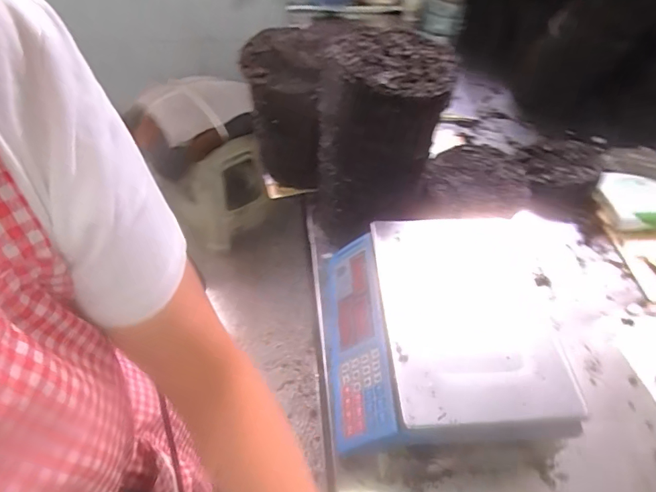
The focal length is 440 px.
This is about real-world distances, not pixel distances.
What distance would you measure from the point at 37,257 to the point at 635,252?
1036mm

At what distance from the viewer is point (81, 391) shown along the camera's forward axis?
21.3 cm

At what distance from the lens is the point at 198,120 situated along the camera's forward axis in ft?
4.71

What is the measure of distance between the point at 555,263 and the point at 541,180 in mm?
197

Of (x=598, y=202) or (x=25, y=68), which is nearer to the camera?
(x=25, y=68)

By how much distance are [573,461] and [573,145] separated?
696 millimetres

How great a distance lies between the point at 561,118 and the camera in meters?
1.17

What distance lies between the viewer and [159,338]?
12.36 inches

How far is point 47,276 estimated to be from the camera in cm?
19.4

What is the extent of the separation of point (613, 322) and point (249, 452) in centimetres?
76.0

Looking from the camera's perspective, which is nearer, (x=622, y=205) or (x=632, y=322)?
(x=632, y=322)

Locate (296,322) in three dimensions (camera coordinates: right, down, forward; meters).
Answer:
(-0.105, 0.263, 1.498)

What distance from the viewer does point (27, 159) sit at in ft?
0.56

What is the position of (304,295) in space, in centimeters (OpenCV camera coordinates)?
(-8.6, 18.1, 160.8)

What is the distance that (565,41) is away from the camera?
1.06 metres

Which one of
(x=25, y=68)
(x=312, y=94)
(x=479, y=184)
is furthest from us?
(x=479, y=184)

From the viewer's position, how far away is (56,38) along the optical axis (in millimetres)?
175

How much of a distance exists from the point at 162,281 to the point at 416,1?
4.908 ft

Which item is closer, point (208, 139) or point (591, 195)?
point (591, 195)

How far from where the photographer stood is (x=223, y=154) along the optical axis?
1477 mm

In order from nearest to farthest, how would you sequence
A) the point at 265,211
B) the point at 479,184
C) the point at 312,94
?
1. the point at 312,94
2. the point at 479,184
3. the point at 265,211

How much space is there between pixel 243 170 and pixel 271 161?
90.5 cm

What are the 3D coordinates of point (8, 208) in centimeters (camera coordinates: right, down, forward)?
(-12.0, -1.4, 17.1)
